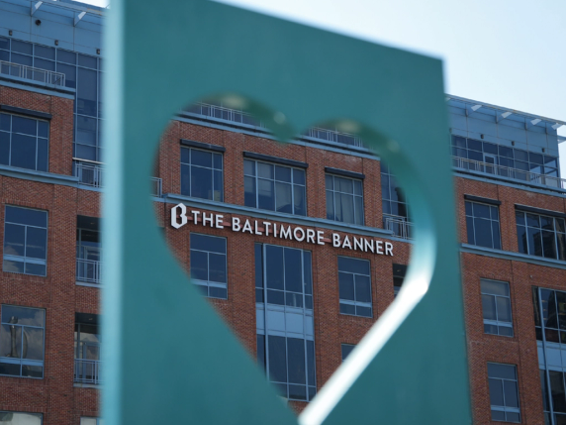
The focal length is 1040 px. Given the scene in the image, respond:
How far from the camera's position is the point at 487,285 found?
48677 mm

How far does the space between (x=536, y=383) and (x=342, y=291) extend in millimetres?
10669

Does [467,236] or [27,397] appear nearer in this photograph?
[27,397]

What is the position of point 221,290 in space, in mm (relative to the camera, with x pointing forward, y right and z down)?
(41716, -2490, 3147)

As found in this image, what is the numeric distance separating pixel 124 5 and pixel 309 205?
116 ft

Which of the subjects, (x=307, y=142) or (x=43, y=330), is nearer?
(x=43, y=330)

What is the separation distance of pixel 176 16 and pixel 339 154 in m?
36.8

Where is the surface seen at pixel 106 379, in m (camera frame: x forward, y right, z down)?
(9.27, -1.58, 1.50)

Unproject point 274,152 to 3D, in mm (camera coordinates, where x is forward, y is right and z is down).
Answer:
(45226, -367, -2636)

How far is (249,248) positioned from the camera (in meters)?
42.7

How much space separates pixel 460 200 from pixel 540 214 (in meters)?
4.99

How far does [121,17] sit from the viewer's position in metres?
9.81

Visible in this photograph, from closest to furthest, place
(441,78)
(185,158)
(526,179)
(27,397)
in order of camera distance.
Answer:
(441,78), (27,397), (185,158), (526,179)

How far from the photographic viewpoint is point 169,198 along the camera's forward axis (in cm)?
4149

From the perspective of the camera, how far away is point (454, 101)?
62.0 m

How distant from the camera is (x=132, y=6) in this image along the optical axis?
32.4 feet

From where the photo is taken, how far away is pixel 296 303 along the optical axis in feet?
141

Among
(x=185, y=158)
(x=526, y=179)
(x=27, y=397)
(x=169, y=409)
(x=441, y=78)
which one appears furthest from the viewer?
(x=526, y=179)

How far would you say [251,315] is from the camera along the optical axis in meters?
41.7

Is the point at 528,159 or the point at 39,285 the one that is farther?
the point at 528,159

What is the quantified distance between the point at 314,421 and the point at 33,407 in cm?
2824

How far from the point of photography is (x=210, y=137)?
144ft

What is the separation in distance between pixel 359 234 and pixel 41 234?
14.3 metres
